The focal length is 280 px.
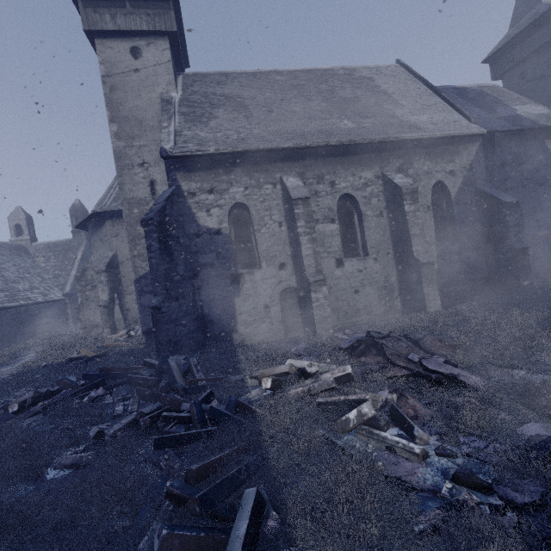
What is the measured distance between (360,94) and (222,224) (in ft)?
32.4

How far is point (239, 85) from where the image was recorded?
13.5 m

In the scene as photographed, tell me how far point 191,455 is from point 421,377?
4.33m

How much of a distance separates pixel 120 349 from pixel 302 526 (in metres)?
10.5

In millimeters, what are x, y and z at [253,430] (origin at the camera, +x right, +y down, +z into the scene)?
(-329, 2329, 4129)

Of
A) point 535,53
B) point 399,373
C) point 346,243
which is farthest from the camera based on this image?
point 535,53

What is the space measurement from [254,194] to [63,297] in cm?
2207

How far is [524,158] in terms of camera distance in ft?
42.7

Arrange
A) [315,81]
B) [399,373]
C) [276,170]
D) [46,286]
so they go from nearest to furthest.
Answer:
[399,373] → [276,170] → [315,81] → [46,286]

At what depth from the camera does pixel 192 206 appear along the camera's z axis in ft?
33.1

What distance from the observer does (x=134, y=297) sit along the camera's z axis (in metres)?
15.9

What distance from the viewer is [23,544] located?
299 centimetres

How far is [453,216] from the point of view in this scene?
1202 cm

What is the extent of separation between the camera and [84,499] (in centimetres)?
341

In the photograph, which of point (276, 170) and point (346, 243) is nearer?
point (276, 170)

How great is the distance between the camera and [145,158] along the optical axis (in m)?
12.1

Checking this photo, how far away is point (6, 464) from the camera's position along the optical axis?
14.8 ft

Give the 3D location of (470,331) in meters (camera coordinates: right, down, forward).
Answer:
(5.23, 1.51, 7.38)

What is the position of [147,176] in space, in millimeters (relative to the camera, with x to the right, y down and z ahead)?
(-5623, -4336, 12117)

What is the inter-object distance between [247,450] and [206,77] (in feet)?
53.5

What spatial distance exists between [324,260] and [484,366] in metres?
6.39

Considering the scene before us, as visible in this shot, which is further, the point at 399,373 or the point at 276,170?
the point at 276,170

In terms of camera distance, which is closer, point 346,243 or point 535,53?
point 346,243
